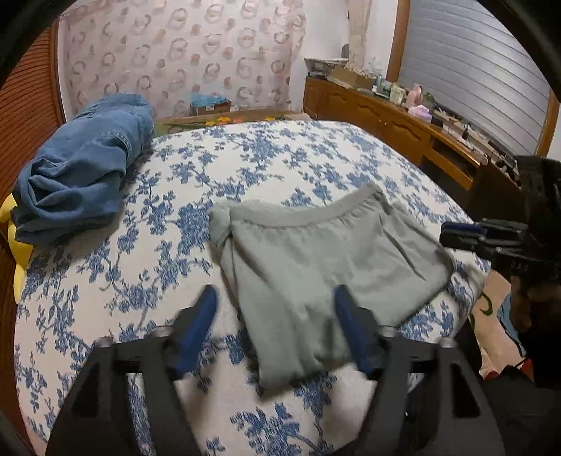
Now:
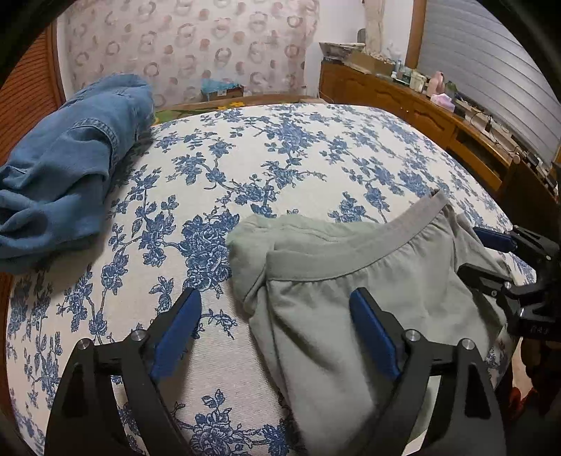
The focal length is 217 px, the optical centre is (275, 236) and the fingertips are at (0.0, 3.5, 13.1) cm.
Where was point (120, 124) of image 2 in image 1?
[132, 136]
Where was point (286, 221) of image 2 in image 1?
[248, 203]
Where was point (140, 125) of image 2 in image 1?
[144, 138]
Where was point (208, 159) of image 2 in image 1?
[197, 166]
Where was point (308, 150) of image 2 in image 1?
[274, 159]
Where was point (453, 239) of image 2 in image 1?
[381, 215]
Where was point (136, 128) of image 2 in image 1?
[142, 140]
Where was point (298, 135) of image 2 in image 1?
[268, 147]
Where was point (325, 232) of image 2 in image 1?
[275, 209]
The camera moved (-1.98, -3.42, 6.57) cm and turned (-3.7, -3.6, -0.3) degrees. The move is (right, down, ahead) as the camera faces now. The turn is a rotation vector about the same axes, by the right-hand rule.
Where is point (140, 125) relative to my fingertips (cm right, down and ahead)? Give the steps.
Same point in image 1: (144, 138)
Lens distortion: too large to triangulate
Estimated depth ≈ 18.8 cm
Right of the camera ≈ -15.4 cm
Down from the camera ≈ -12.6 cm
From the fingertips = (right, down, depth) - fingertips = (-15.4, -12.6, 18.8) - (0.0, 3.5, 13.1) = (-15.4, -16.1, 5.7) cm
Would the fingertips close on that exact spot? no
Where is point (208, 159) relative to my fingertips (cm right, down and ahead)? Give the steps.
Same point in image 1: (197, 166)
Lens distortion: small
Without the rotation = (197, 166) rotated by (3.7, 3.6, 0.3) degrees = (211, 151)
Shift in y = 151 - 159 = -8 px, too small to triangulate
Estimated depth ≈ 20.9 cm
Right of the camera ≈ -6.9 cm
Down from the camera ≈ -8.0 cm
From the fingertips = (right, down, depth) - fingertips = (-6.9, -8.0, 20.9) - (0.0, 3.5, 13.1) = (-6.9, -11.5, 7.8) cm
Would the fingertips close on that exact spot? no
